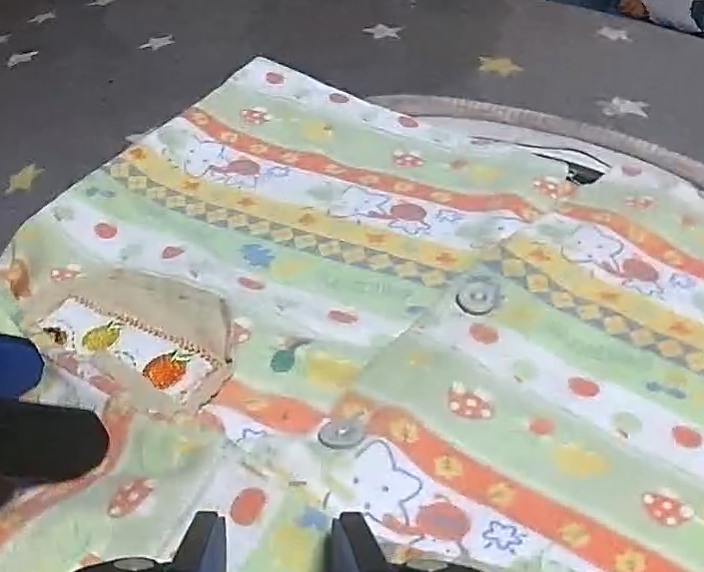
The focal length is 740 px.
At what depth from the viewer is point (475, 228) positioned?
0.881 ft

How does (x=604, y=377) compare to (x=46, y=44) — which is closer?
(x=604, y=377)

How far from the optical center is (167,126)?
12.31 inches

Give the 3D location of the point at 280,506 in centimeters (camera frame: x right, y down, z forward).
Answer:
(-1.6, 5.1, 16.5)

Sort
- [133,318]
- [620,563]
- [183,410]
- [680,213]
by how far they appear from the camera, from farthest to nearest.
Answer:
[680,213] → [133,318] → [183,410] → [620,563]

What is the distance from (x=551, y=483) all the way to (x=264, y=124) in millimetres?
212

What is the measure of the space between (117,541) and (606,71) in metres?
0.349

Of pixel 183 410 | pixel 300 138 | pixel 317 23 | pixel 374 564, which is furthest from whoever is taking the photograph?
pixel 317 23

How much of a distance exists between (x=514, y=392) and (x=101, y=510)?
4.54 inches

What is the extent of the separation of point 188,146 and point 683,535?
24.3 centimetres

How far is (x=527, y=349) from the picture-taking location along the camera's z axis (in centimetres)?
21.7

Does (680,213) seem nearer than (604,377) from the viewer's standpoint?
No

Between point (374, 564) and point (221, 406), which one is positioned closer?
point (374, 564)

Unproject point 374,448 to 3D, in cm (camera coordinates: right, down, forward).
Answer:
(0.6, 4.1, 18.5)

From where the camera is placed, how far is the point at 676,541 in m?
0.165

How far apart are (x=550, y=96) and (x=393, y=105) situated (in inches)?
3.19

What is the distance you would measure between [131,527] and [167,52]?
0.334 m

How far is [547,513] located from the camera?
174 mm

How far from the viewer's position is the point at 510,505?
0.176m

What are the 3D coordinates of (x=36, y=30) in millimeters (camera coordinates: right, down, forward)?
(-225, -193, 487)

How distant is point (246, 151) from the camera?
315 millimetres

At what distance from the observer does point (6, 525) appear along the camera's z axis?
0.503ft

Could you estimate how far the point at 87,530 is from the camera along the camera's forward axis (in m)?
0.154
